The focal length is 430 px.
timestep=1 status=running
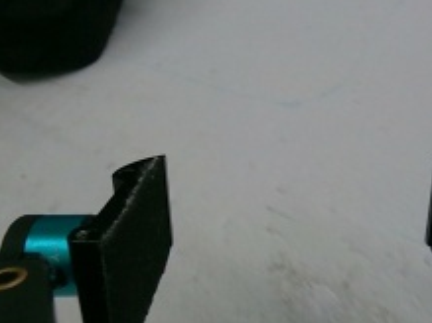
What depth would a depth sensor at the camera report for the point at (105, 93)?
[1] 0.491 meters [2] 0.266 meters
[2]
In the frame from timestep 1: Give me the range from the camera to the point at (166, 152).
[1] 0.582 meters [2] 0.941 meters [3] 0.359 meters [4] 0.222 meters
[4]
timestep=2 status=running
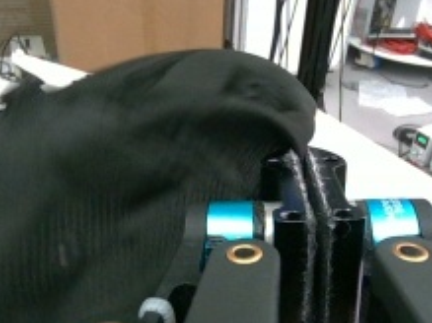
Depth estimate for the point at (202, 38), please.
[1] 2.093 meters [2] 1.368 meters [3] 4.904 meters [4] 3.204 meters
[1]
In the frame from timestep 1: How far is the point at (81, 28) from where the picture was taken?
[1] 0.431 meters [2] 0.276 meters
[2]
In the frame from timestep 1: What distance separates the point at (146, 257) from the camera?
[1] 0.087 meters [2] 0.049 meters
[1]
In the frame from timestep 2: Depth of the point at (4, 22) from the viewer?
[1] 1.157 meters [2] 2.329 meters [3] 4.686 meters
[2]
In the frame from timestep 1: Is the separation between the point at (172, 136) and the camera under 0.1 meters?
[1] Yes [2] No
[2]
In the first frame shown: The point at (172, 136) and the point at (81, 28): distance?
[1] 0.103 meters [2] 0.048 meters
[1]
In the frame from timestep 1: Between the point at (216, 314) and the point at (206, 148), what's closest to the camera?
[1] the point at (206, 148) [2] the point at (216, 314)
[2]
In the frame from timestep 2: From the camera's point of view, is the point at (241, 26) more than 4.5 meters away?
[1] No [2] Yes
[1]
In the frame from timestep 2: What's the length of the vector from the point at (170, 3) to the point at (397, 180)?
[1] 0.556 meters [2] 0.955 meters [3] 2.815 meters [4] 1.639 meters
[4]
